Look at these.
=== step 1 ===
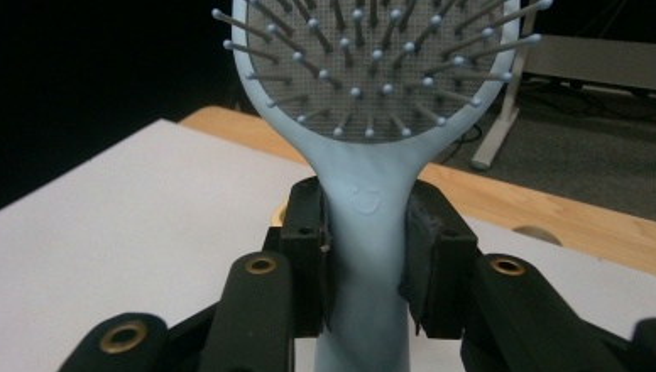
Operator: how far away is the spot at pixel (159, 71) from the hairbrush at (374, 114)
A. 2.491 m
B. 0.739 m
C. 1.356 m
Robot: C
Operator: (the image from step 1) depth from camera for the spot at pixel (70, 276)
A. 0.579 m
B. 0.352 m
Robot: B
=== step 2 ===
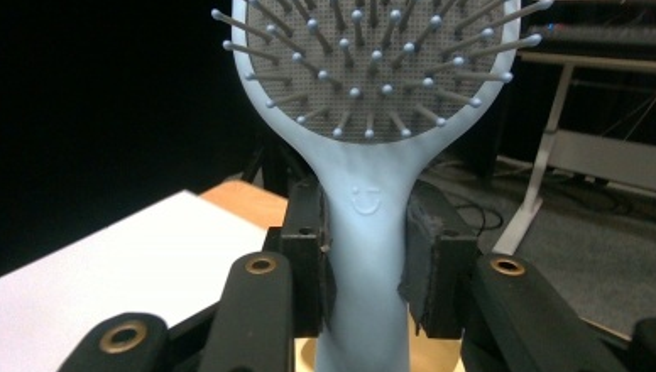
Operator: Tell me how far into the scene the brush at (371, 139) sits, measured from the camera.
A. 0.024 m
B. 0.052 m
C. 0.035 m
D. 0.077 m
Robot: D
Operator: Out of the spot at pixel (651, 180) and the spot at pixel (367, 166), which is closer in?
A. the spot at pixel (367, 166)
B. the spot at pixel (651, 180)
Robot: A
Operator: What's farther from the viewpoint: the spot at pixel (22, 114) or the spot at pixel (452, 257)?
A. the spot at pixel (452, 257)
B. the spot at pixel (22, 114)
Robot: B
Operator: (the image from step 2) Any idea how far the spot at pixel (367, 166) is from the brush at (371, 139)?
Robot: 0.006 m
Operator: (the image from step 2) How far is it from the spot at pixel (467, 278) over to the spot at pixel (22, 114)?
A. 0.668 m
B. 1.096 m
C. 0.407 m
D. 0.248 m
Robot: B
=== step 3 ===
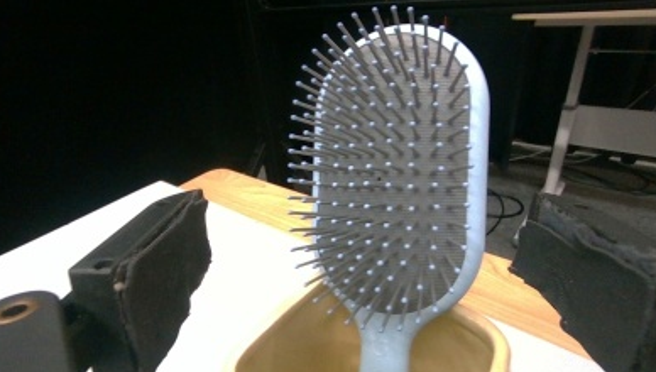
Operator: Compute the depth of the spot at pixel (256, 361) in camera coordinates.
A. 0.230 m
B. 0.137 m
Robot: B
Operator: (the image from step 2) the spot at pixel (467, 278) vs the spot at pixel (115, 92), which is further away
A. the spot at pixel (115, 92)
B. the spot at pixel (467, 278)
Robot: A
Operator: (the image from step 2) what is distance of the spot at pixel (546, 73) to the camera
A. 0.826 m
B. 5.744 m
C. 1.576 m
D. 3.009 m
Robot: C
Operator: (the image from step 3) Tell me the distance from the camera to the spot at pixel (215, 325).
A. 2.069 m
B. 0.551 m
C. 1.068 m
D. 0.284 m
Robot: D
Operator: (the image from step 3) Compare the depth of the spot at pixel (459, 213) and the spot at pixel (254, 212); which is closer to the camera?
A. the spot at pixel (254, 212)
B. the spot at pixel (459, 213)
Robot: B
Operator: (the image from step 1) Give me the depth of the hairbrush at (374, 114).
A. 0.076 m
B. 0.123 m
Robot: A
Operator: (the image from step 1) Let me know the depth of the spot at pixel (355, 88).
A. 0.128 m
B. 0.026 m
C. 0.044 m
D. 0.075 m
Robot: D
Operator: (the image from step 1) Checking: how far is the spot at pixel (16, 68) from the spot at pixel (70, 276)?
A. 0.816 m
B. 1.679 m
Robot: A
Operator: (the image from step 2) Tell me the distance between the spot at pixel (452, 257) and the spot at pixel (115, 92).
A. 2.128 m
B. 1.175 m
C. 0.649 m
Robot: B
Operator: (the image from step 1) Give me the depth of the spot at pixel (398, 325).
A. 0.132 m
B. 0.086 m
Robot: B
